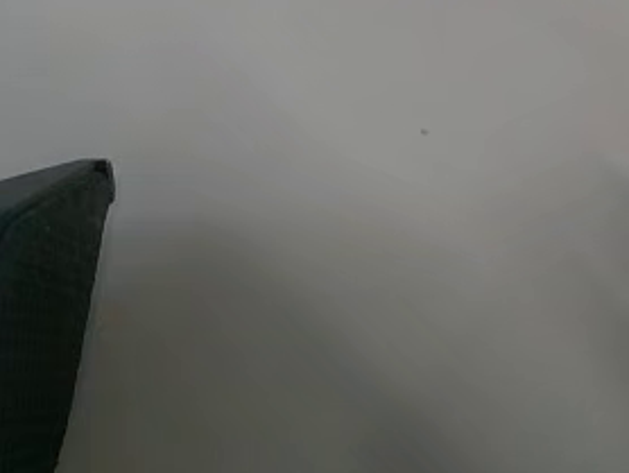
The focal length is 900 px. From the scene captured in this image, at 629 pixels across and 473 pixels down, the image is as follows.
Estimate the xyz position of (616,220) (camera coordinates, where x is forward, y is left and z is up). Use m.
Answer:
(0.130, -0.044, 0.002)

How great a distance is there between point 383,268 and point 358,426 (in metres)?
0.022

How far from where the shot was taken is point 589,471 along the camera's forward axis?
0.106 meters

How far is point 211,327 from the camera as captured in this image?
4.36 inches

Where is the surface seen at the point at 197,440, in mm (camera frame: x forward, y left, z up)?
(101, 13, -22)

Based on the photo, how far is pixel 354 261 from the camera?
120 mm

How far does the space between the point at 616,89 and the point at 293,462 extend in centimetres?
8.5

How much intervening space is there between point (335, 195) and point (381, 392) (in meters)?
0.030

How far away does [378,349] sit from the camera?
113mm

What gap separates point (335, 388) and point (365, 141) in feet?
0.133

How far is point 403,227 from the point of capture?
0.124 meters

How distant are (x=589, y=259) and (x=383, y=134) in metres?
0.035

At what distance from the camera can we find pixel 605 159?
0.137 m

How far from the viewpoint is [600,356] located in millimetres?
115

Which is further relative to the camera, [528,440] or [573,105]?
[573,105]

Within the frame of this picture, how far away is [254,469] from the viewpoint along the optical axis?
10.1 cm

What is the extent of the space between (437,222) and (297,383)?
0.032 meters

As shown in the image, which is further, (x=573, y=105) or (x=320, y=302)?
(x=573, y=105)

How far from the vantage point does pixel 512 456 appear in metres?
0.107

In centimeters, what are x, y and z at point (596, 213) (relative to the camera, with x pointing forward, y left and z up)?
(13.0, -4.1, 0.3)
